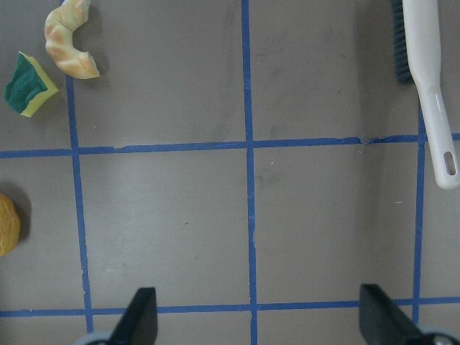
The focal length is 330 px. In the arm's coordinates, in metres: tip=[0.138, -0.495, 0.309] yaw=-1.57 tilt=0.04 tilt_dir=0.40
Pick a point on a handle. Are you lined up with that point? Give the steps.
Handle: at (443, 154)
Spot straight below the gripper: (244, 201)
Gap right in the picture ~ 0.229 m
Gap up in the picture ~ 0.064 m
Picture right, in the arm's axes = (cos(yaw), sin(yaw)) = (cos(-1.57), sin(-1.57)) = (0.001, -1.000)
Picture up, in the arm's axes = (-sin(yaw), cos(yaw)) = (1.000, 0.001)
Move = gap right * picture right + gap up * picture up = 0.229 * (0.001, -1.000) + 0.064 * (1.000, 0.001) = (0.064, -0.229) m
New position = tip + move = (0.138, -0.495) + (0.064, -0.229) = (0.202, -0.724) m
Distance to move = sqrt(0.064**2 + (-0.229)**2) = 0.238 m
Lined up (within 0.02 m)? 0.238 >= 0.02, so no
